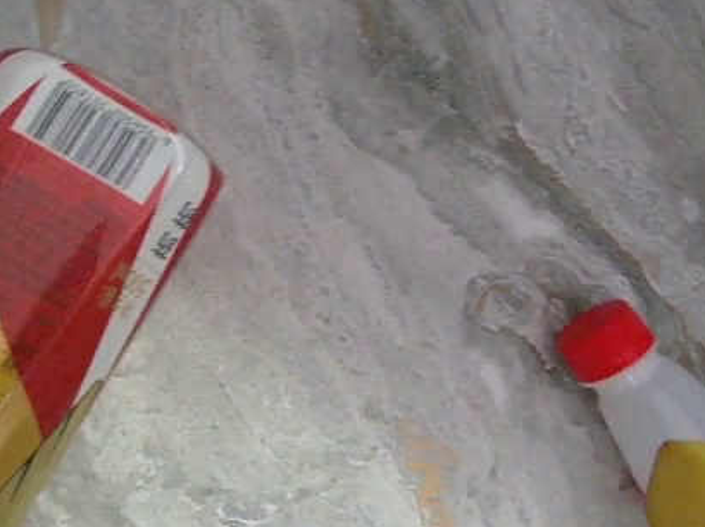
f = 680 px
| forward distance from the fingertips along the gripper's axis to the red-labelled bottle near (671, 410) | 11.3 centimeters |
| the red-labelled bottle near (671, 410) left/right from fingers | 12.6 centimeters right |
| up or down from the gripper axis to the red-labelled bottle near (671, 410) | down |
